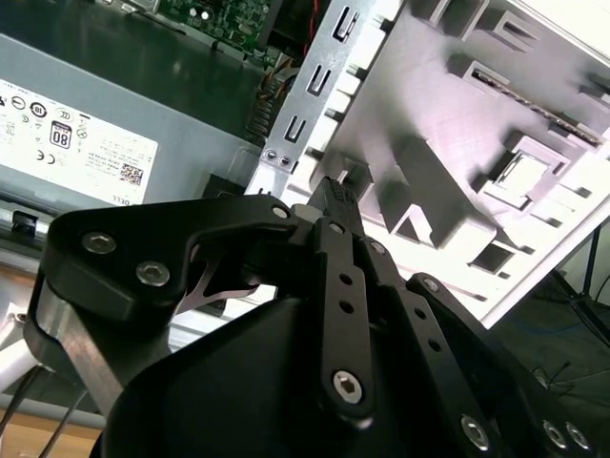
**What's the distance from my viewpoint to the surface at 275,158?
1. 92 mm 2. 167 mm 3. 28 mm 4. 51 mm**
2

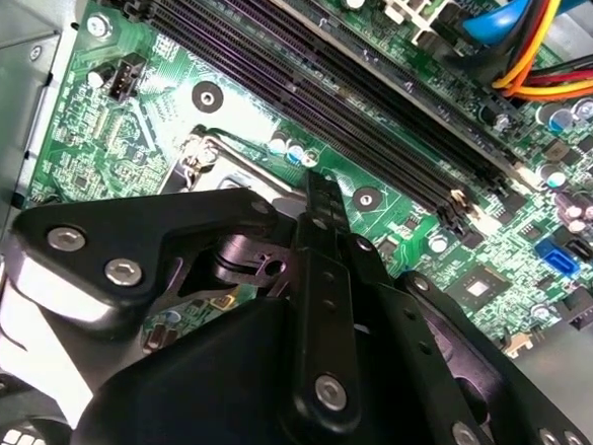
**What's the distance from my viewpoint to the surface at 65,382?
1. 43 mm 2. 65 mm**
2

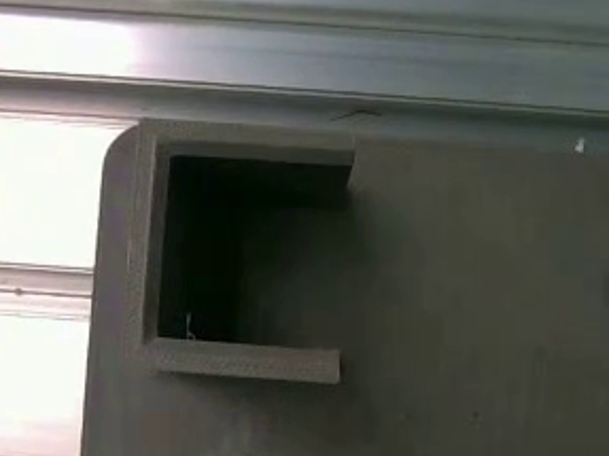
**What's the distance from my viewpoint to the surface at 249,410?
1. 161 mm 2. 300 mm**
1

